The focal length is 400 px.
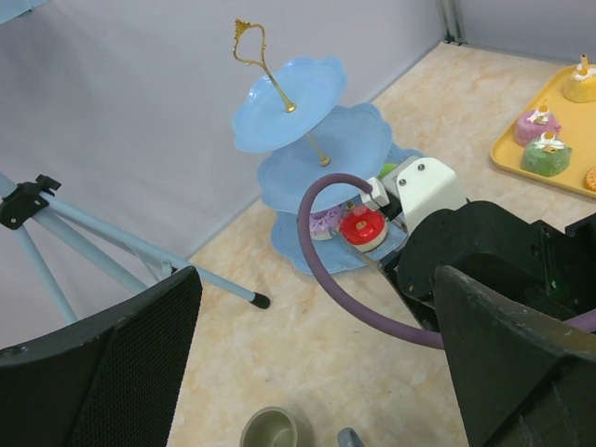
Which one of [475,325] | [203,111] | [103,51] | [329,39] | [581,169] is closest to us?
[475,325]

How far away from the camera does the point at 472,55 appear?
72.5cm

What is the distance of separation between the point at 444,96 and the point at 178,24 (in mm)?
448

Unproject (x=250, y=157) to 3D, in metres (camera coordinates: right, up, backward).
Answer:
(-0.085, 0.120, -0.744)

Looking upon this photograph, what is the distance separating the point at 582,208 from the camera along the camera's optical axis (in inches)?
17.90

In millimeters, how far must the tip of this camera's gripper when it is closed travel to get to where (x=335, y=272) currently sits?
407

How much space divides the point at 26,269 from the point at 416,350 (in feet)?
1.954

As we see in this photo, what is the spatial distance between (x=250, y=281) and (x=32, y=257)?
286 mm

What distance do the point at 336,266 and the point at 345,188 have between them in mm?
118

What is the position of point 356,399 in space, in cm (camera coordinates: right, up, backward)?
(6.5, -19.6, -44.4)

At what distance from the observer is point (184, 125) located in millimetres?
661

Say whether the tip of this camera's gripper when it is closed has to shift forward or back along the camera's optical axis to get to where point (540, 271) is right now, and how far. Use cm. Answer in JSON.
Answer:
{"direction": "forward", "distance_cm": 5.1}

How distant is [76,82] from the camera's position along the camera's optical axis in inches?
22.19

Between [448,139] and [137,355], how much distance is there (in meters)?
0.616

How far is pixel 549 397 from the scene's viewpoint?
0.073 metres

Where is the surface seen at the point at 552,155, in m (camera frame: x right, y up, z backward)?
(0.317, 0.084, -0.482)

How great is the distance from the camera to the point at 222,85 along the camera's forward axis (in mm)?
662

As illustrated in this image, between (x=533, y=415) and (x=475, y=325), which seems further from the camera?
(x=475, y=325)

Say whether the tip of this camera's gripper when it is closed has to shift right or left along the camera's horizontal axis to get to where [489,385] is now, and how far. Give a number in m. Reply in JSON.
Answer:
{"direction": "right", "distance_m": 0.041}

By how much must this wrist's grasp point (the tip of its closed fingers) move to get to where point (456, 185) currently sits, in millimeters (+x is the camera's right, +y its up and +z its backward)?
(112, 48, -147)

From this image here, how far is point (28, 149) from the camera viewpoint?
1.882ft

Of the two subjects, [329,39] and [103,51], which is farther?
[329,39]

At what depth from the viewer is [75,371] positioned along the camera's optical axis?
0.074 m

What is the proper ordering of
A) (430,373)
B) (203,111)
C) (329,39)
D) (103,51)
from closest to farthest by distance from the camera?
(430,373) < (103,51) < (203,111) < (329,39)

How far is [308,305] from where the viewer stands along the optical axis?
55.2 centimetres

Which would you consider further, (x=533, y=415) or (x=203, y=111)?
(x=203, y=111)

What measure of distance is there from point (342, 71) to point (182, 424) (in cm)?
48.6
